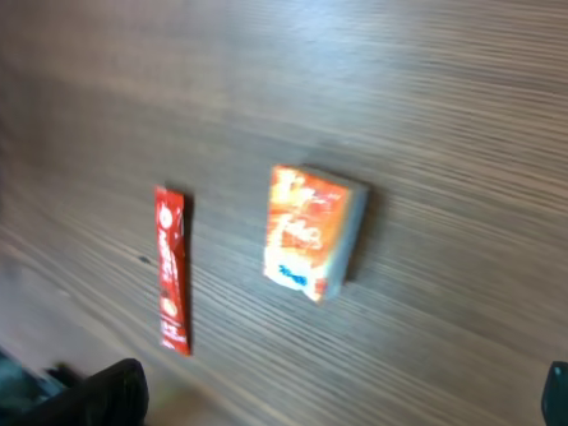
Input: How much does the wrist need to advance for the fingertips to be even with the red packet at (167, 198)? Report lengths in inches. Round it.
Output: 9 in along the approach axis.
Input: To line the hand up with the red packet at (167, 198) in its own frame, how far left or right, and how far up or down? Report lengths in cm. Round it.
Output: It's 14 cm to the left and 4 cm down in the gripper's frame.
